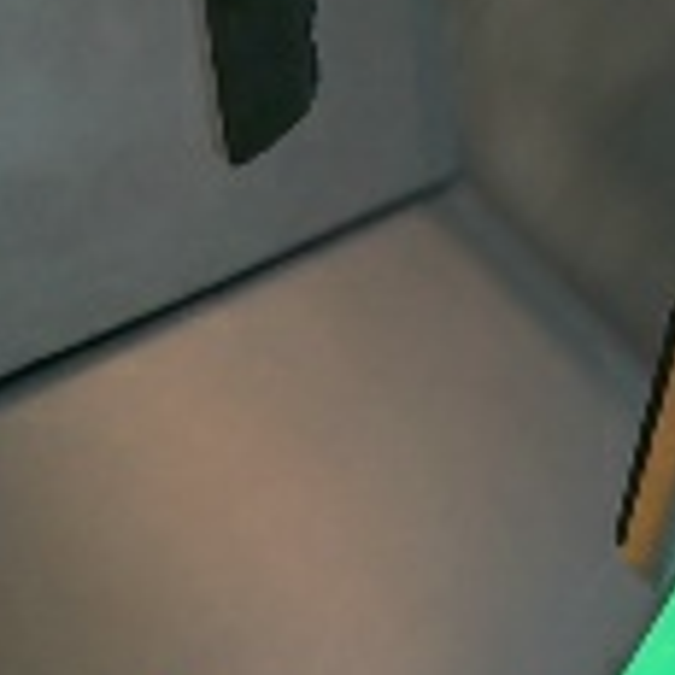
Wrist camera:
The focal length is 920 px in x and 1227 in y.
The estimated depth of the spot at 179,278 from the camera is 476 millimetres.
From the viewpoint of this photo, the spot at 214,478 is 418 millimetres away.
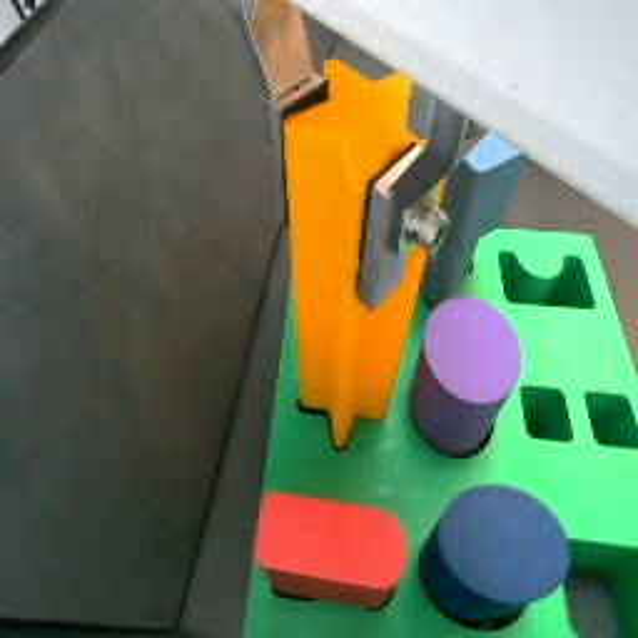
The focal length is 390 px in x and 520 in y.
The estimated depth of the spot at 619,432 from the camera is 245 millimetres.
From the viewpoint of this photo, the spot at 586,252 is 290 millimetres away.
